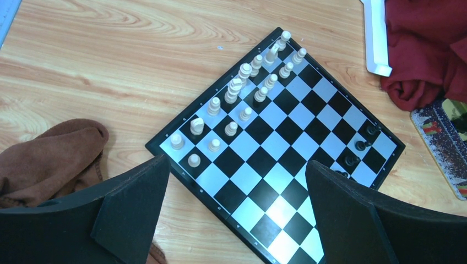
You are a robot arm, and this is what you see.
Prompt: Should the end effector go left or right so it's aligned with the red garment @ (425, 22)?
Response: Right.

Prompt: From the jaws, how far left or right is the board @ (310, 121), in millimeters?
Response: 106 mm right.

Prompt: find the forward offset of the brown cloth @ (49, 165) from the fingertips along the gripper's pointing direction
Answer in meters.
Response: 0.06 m.

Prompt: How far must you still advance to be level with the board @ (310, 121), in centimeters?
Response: 16 cm.

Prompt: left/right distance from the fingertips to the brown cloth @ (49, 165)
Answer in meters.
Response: 0.21 m left.

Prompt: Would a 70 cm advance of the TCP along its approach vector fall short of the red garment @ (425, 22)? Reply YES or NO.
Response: NO.

